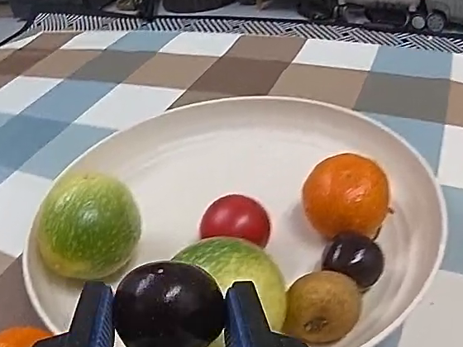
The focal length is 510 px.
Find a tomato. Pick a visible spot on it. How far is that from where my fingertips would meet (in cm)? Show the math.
Where the fingertips would meet: at (171, 313), depth ≈ 12.9 cm
Tomato: at (236, 216), depth ≈ 28.0 cm
Forward = object depth - fingertip depth = 28.0 - 12.9 = 15.1 cm
Right of the fingertips ≈ 3.7 cm
Down from the fingertips ≈ -1.3 cm
Straight-line distance = √(forward² + right² + down²) = √(15.1² + 3.7² + (-1.3)²) = 15.6 cm
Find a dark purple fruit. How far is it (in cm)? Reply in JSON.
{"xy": [168, 312], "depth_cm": 12.5}
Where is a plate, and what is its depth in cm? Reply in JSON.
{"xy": [260, 144], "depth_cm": 38.2}
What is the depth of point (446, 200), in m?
0.309
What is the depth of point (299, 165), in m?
0.358
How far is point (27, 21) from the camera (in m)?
2.931
